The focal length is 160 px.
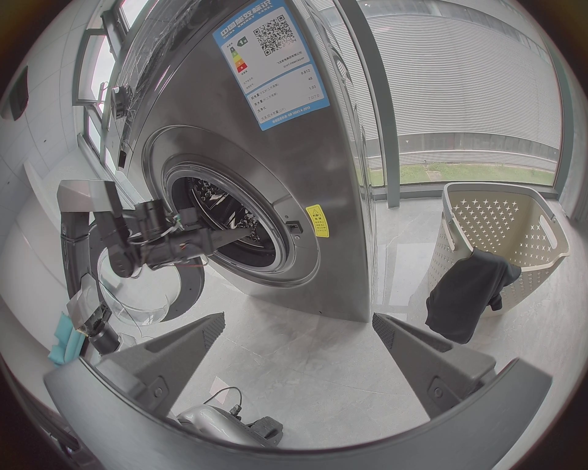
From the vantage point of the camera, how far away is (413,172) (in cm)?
74.0

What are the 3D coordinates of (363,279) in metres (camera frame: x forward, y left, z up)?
(0.267, -0.124, -0.080)

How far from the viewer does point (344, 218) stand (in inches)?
7.08

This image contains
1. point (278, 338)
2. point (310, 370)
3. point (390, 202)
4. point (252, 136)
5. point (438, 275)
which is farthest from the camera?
point (390, 202)

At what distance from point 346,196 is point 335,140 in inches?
2.30

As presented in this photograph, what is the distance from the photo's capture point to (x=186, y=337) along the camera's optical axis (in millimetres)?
56

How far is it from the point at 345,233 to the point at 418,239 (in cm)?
64.8

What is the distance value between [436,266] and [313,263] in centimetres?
41.5

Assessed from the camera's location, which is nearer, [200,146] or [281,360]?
[200,146]

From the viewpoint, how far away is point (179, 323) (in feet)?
2.588

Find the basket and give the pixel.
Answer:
[507, 232]

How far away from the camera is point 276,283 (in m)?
0.456

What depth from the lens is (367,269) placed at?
24.5cm

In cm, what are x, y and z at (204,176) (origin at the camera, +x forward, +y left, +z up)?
(21.1, 13.5, 8.9)

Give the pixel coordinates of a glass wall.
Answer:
(478, 92)

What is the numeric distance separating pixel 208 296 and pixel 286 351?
0.611 metres

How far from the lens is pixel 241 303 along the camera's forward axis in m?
0.741

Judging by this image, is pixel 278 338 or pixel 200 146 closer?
pixel 200 146

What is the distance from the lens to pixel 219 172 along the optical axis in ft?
0.668
